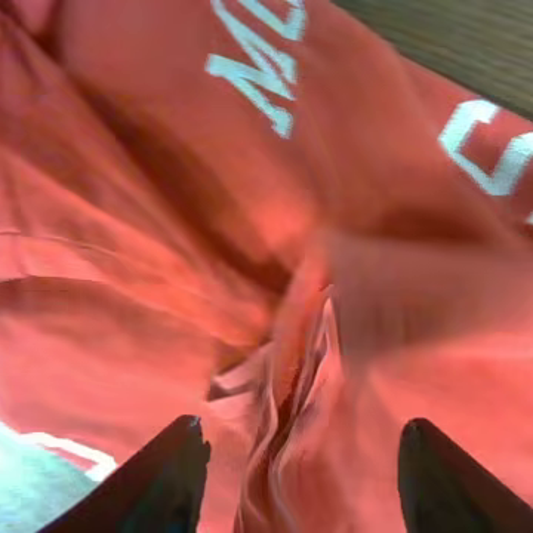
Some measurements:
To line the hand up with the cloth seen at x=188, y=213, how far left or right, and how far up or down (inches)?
1.7 to the left, 0.5 up
